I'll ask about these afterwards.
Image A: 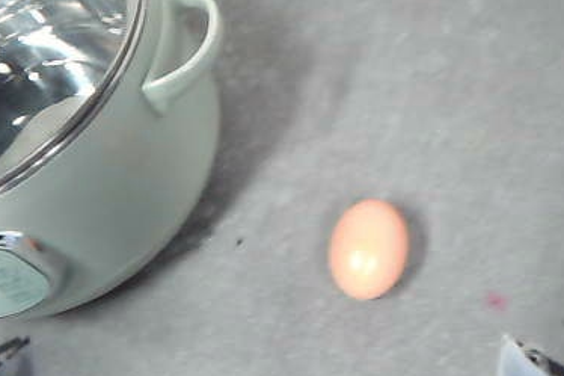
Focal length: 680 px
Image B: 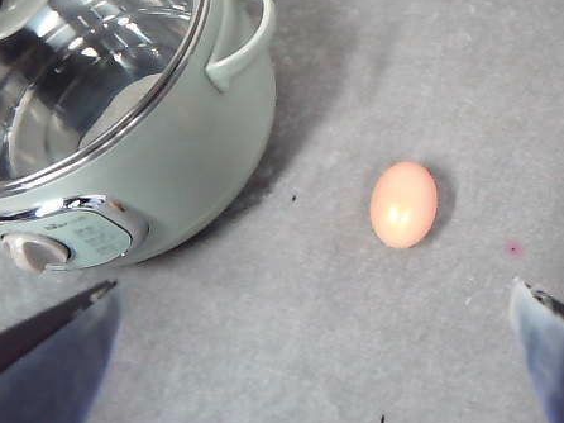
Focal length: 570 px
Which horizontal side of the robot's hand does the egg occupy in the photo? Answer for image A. Right
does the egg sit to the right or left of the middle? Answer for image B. Right
